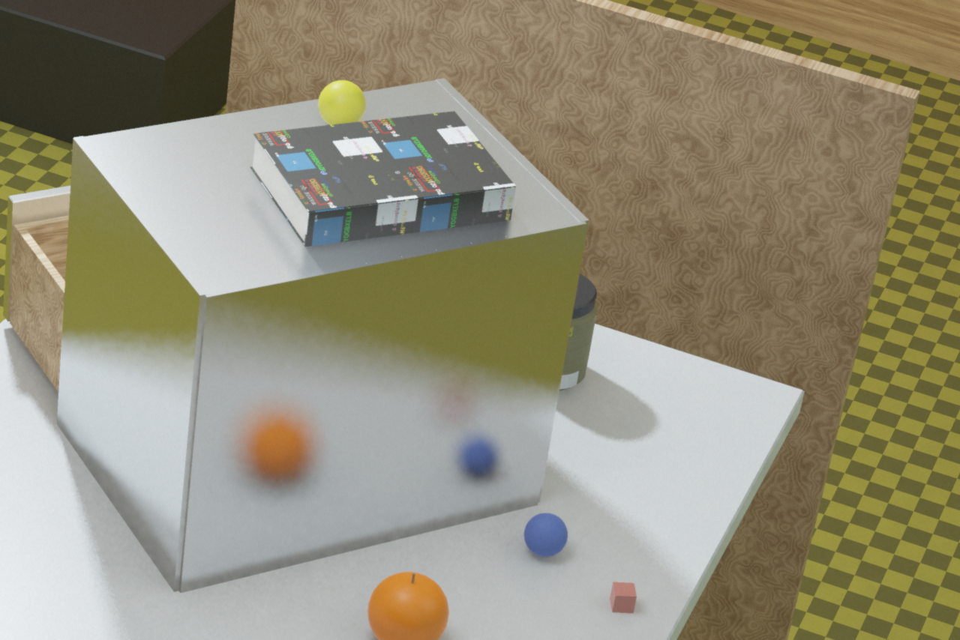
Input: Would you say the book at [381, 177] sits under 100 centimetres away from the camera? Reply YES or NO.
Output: NO
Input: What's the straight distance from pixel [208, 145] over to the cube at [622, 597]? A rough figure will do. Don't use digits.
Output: fifty-four centimetres
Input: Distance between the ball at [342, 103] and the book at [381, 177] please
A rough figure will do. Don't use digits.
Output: thirteen centimetres
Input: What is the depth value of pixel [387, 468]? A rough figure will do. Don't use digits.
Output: two hundred fifty-four centimetres
